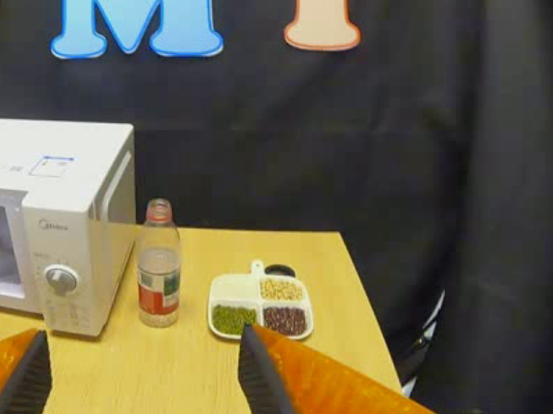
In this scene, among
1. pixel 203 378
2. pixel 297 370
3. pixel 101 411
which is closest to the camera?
pixel 297 370

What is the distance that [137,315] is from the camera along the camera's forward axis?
24.28 inches

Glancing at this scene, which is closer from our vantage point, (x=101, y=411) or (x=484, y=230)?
(x=101, y=411)

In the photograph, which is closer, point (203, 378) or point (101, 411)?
point (101, 411)

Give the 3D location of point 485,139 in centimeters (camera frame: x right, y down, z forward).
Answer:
(45.5, -14.1, 86.6)

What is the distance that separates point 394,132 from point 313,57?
258 mm

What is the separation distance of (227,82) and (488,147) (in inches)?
22.31

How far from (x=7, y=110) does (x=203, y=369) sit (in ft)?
2.194

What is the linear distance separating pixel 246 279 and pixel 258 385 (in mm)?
588

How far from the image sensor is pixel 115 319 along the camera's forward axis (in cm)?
59.8

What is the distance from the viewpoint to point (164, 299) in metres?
0.577

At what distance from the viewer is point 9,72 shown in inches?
28.04

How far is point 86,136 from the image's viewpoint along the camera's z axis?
608 mm

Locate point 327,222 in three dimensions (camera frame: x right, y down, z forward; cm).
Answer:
(11.8, 4.1, 100.9)

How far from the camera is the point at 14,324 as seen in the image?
1.764 feet

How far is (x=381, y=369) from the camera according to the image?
574mm

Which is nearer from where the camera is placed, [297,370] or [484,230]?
[297,370]

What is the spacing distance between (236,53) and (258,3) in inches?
4.75

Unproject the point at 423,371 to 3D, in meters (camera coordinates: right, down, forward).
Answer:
(0.402, 0.475, 1.032)

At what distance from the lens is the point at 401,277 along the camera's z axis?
1.131m

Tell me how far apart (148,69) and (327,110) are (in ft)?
1.220

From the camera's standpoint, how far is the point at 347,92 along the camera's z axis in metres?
0.885

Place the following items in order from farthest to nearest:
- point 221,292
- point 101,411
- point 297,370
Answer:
point 221,292 > point 101,411 > point 297,370
